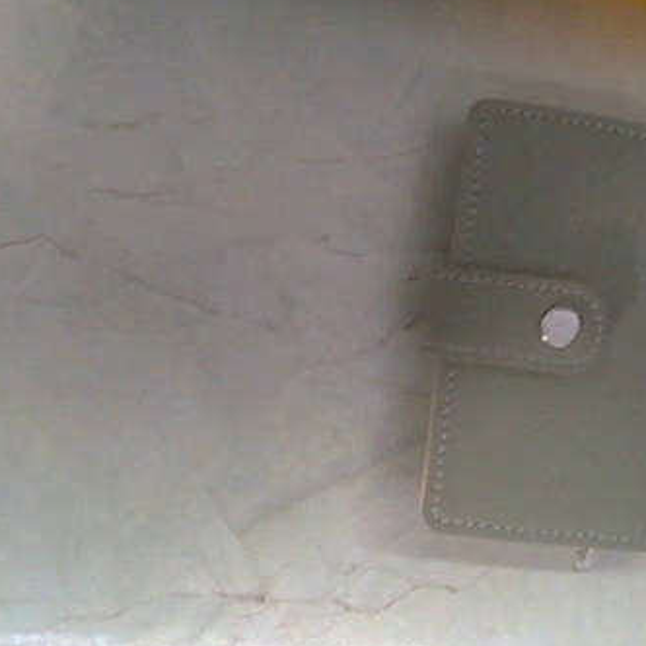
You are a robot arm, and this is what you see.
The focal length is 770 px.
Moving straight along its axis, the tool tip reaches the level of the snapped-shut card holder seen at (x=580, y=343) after 8.8 cm.
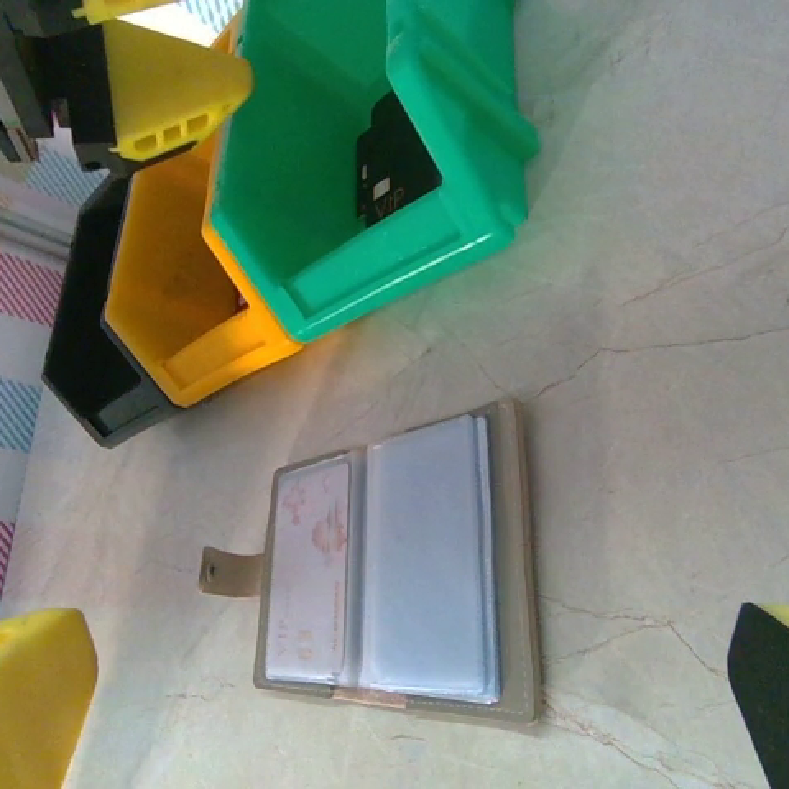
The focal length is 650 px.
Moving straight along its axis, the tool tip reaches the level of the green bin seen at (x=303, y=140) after 27.1 cm.
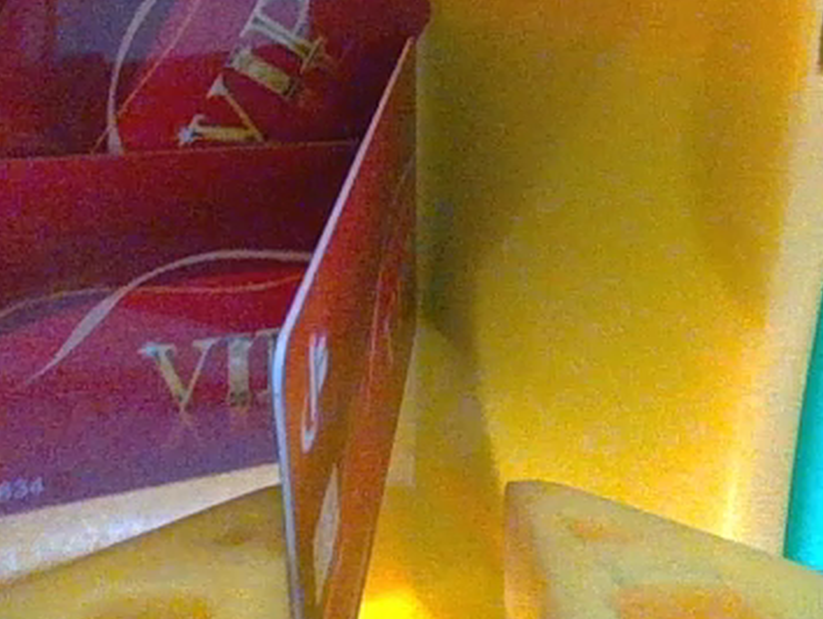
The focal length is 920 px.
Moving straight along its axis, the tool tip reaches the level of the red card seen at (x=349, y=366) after 1.0 cm.
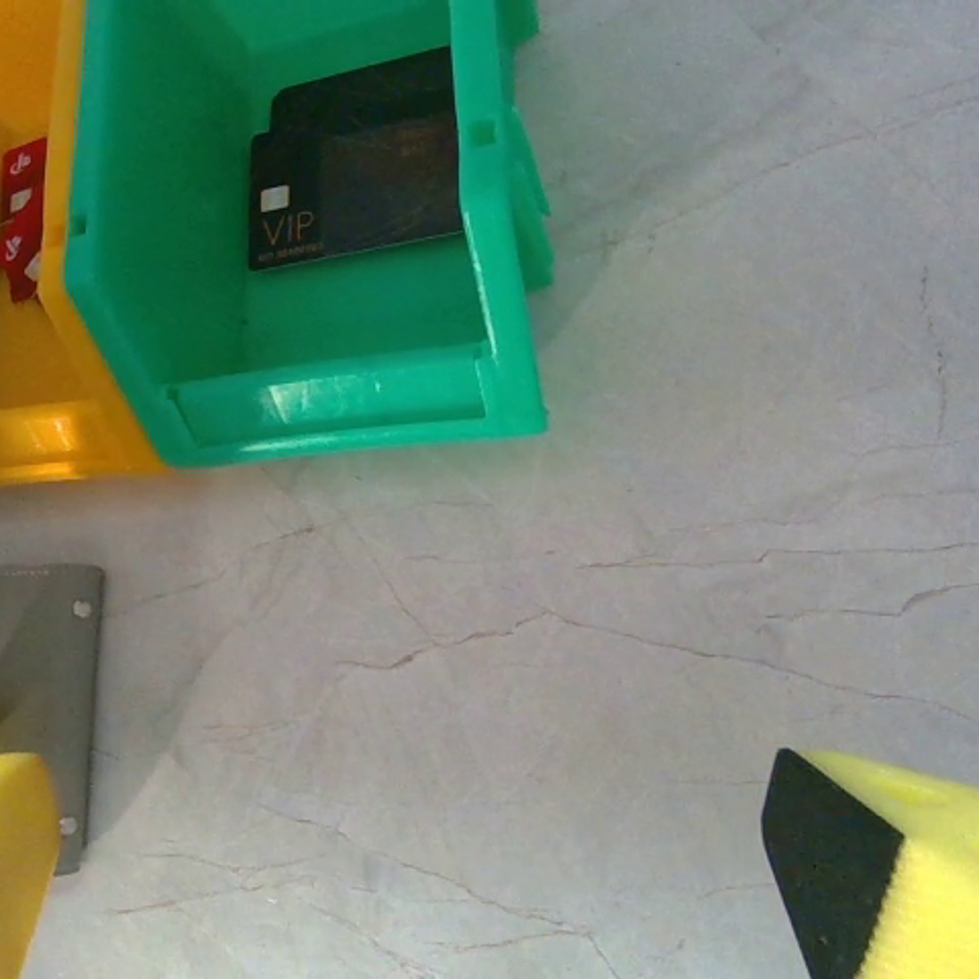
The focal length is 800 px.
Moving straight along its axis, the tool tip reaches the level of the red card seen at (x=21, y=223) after 27.3 cm.
